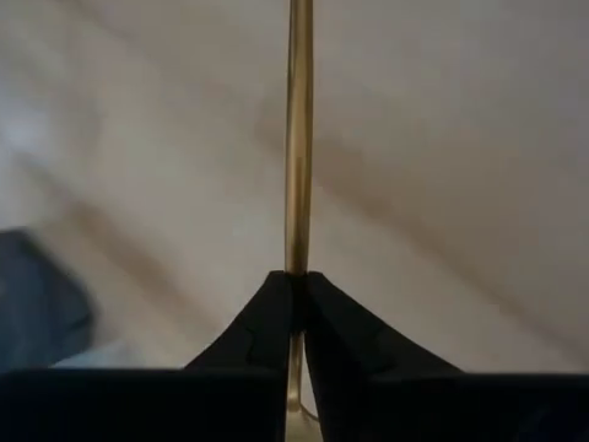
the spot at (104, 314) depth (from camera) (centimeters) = 28.7
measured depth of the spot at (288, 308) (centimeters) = 8.1
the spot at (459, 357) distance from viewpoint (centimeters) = 16.9
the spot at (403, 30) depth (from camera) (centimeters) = 15.2
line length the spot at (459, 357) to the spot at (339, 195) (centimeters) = 8.4
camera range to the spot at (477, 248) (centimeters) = 15.7
